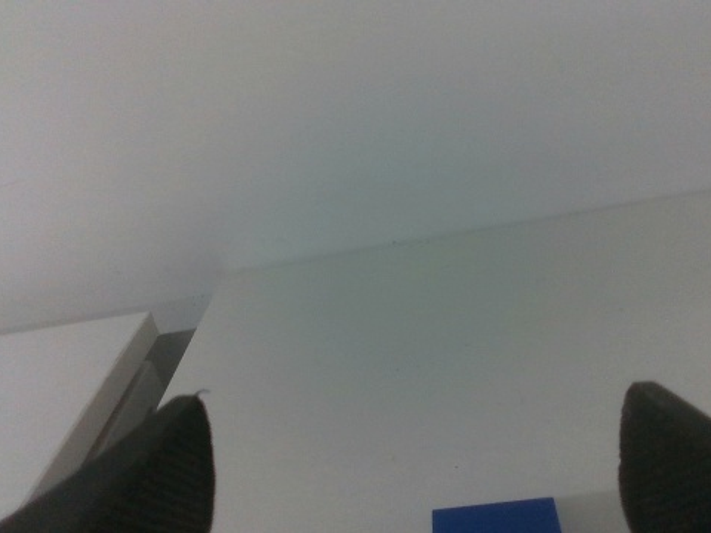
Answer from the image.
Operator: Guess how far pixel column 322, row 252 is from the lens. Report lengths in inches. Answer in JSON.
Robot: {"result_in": 25.8}
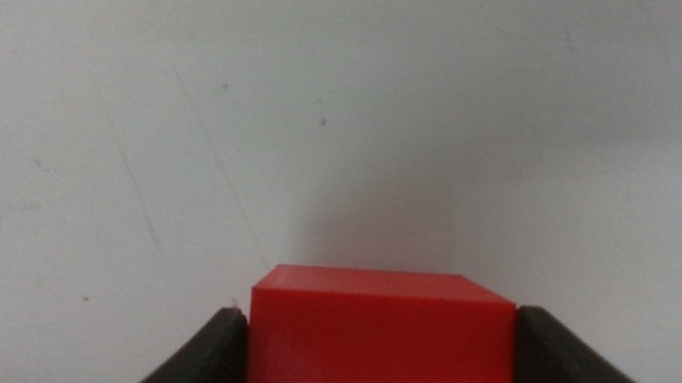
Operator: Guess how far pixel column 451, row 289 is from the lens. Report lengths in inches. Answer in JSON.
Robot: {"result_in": 4.9}
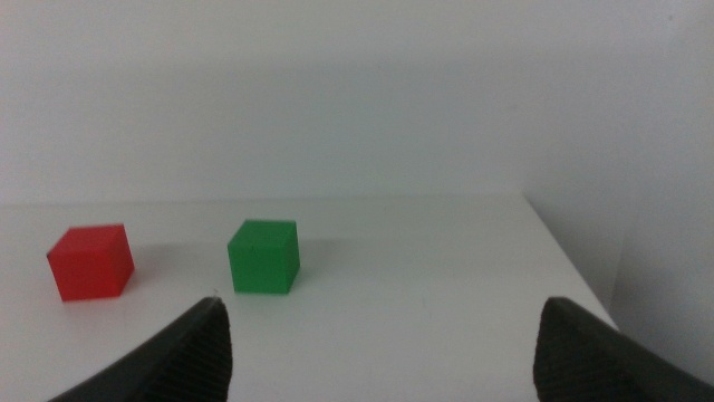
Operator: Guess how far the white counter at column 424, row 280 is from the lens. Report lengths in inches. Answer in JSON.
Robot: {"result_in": 18.6}
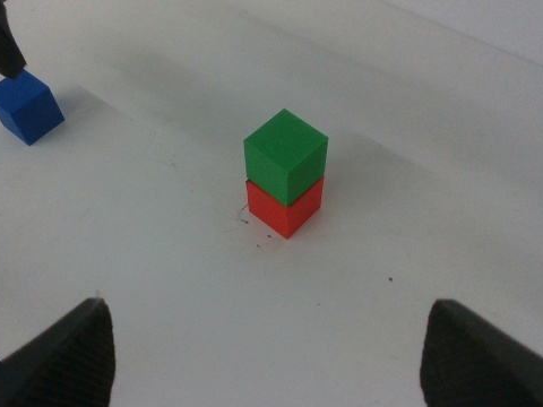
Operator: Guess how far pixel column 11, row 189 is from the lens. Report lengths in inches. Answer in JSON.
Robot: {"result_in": 20.3}
